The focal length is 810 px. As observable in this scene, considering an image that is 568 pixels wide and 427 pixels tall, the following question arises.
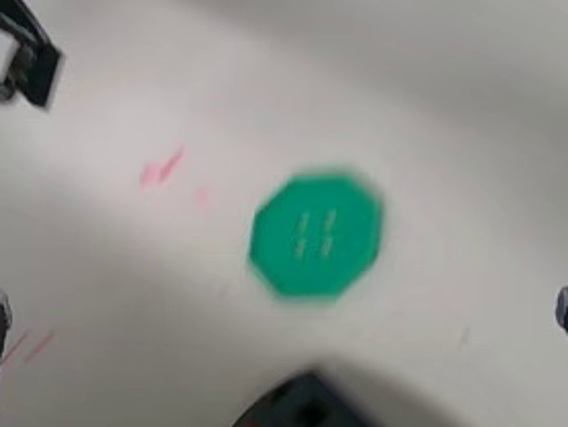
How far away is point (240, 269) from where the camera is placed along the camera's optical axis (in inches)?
10.92

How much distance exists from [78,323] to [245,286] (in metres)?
0.070

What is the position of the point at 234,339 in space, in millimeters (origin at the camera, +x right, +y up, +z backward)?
(-17, -42, -266)

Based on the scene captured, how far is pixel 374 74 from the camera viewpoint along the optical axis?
292 millimetres

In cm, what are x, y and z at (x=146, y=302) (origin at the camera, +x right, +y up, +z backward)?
(-5.1, -3.2, -28.8)

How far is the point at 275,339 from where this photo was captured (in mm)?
259

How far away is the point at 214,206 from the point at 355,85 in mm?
67

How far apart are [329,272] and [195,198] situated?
0.066 meters

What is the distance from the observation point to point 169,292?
28.5cm

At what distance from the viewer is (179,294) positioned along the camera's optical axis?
0.929 ft

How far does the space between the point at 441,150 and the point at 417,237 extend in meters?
0.031

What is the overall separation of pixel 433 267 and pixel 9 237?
0.184 meters

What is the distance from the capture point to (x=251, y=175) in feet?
0.965

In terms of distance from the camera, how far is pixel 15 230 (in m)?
0.333

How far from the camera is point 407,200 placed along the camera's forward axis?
264mm

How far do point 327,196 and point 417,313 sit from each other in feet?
0.177

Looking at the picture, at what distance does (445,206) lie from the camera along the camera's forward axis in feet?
0.845

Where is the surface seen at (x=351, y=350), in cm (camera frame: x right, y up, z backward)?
(2.0, -4.2, -24.8)
